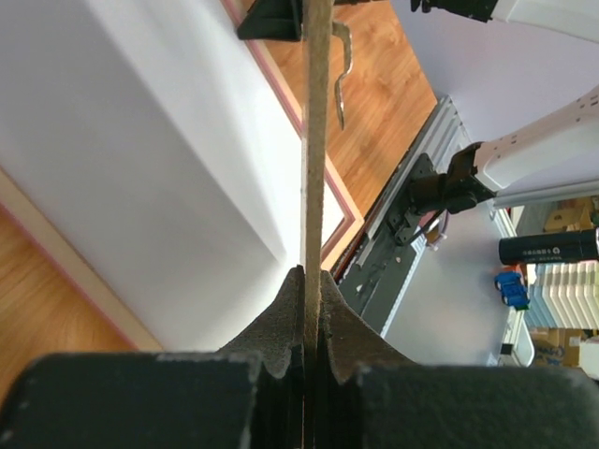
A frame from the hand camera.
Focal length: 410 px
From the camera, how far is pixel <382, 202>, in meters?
0.66 m
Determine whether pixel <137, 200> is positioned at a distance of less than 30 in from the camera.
Yep
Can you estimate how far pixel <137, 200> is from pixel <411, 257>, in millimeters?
478 mm
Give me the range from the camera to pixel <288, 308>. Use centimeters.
10 cm
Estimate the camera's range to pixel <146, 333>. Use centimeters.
38 cm
